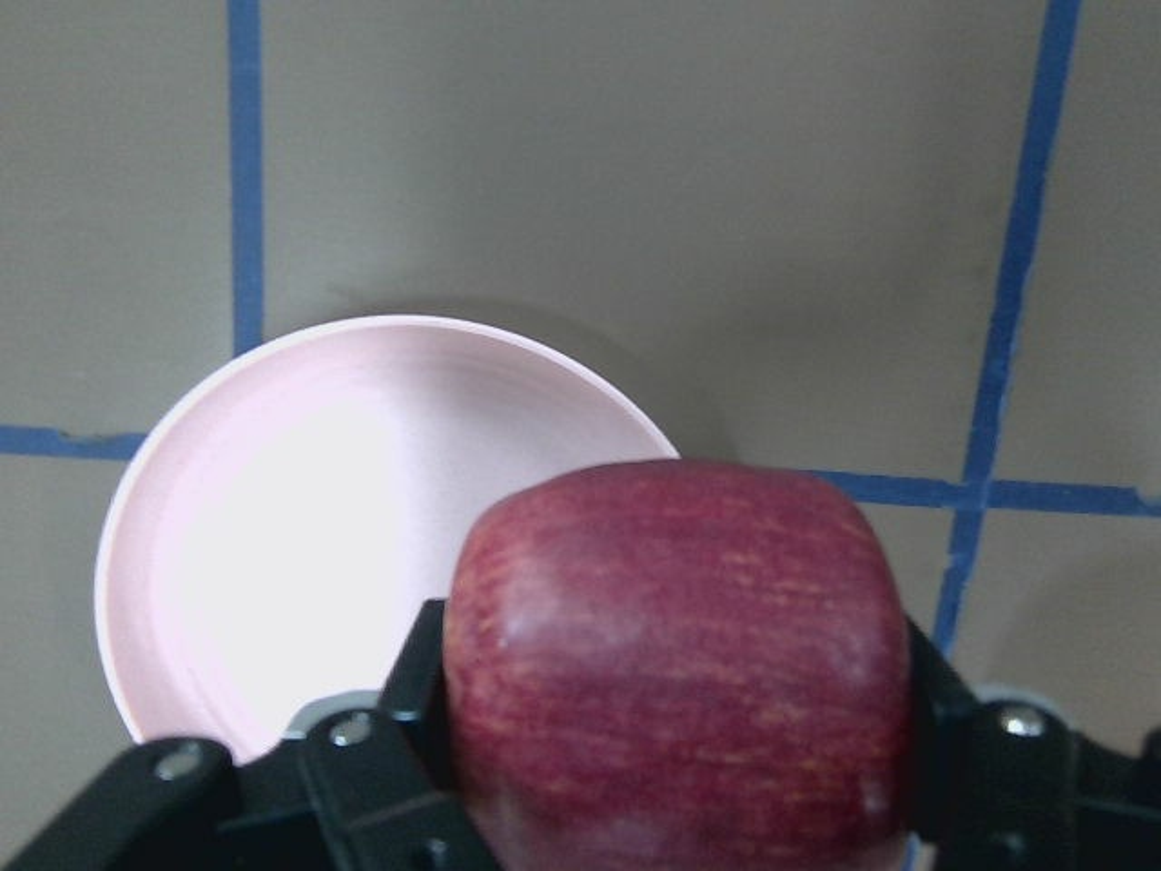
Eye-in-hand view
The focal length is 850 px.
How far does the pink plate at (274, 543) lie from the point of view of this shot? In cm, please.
28.4 cm
